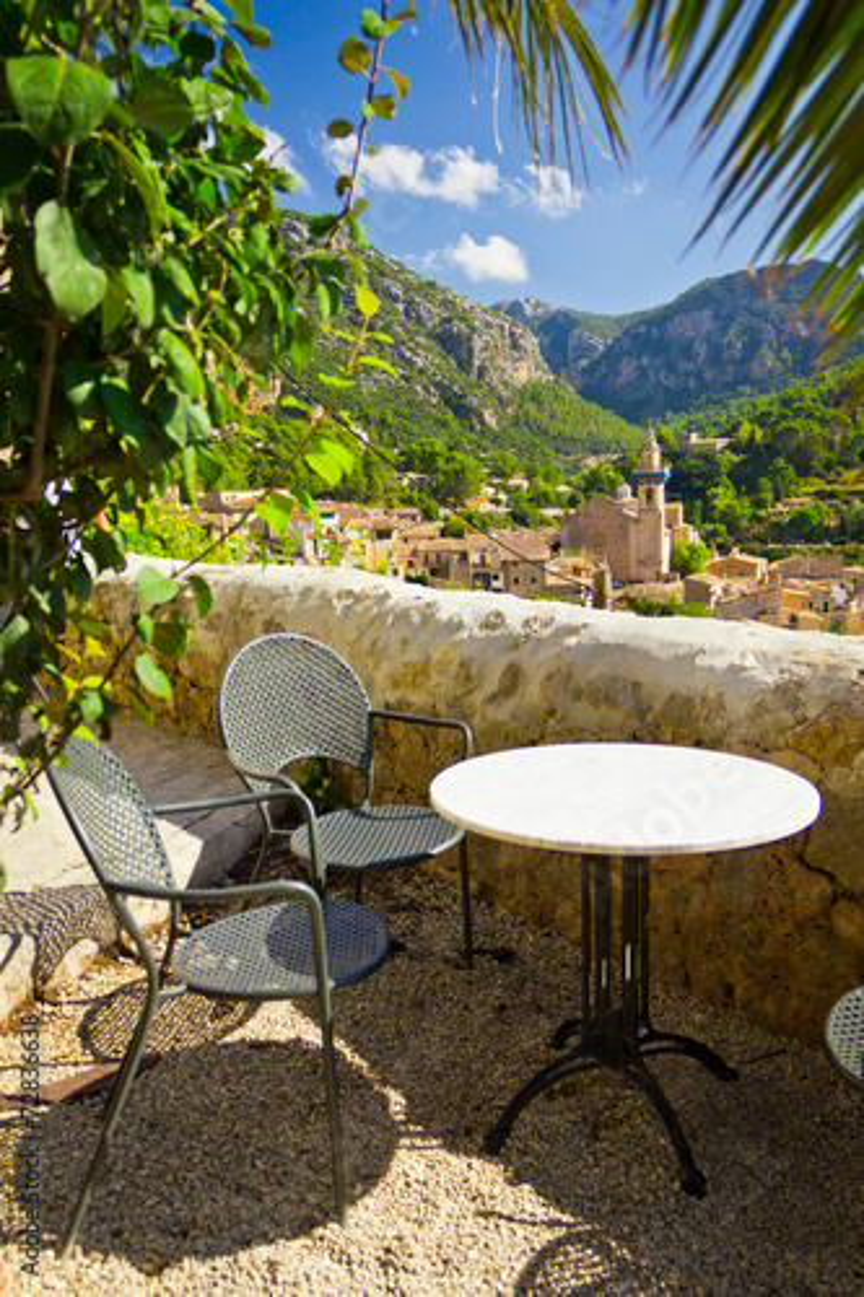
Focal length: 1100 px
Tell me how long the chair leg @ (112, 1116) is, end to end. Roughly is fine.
0.4 metres

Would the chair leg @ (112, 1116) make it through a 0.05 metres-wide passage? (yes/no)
yes

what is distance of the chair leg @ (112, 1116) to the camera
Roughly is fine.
1.6 metres

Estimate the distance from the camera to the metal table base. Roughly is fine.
2.0 metres

